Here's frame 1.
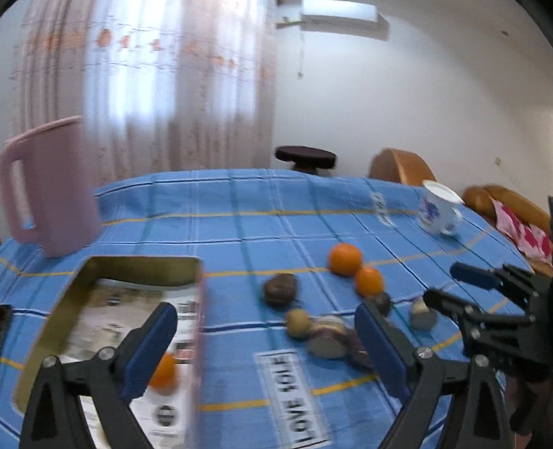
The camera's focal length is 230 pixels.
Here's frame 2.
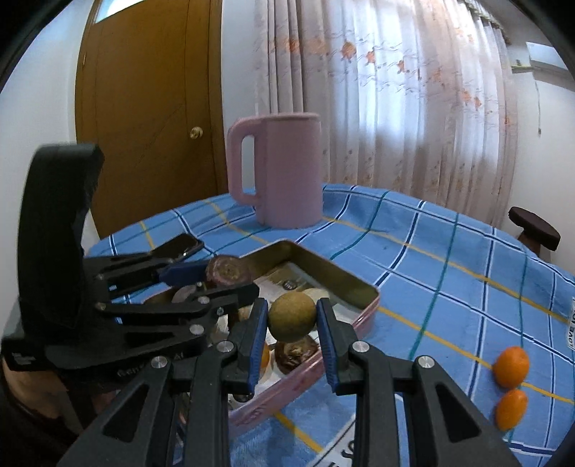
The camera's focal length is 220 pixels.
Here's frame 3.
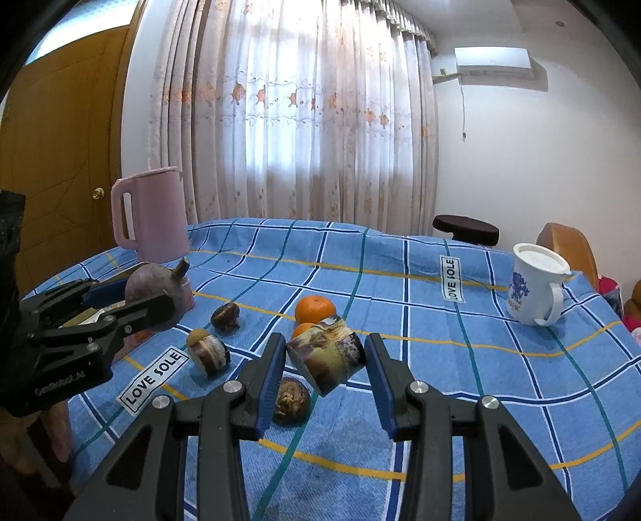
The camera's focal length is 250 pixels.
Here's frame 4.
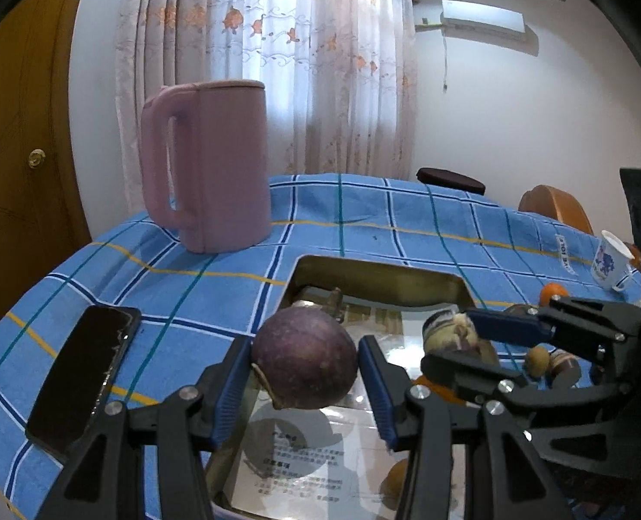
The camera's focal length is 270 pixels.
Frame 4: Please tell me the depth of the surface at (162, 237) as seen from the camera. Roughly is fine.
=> It's 32 cm away.
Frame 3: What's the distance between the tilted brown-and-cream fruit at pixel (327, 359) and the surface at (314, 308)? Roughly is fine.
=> Around 16 cm, point to point.
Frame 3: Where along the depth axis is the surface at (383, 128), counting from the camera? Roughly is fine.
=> I'd estimate 160 cm.
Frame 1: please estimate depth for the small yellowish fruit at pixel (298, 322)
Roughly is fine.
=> The small yellowish fruit at pixel (298, 322) sits about 19 cm away.
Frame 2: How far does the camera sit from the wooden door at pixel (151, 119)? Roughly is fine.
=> About 74 cm.
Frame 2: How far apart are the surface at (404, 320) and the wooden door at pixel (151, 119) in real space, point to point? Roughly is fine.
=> About 115 cm.
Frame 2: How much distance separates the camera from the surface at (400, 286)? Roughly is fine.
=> That's 26 cm.
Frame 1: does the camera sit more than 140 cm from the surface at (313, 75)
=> Yes
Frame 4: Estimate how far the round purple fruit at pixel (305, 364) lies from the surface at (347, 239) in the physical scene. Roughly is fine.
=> I get 28 cm.
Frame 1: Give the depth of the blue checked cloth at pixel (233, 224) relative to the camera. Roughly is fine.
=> 38 cm.
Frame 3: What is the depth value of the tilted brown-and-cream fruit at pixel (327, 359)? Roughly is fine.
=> 10 cm from the camera.
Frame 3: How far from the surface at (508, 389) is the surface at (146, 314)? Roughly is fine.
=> About 30 cm.
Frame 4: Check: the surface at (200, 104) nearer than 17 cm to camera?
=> No
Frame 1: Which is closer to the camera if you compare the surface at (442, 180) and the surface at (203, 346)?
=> The surface at (203, 346) is nearer.
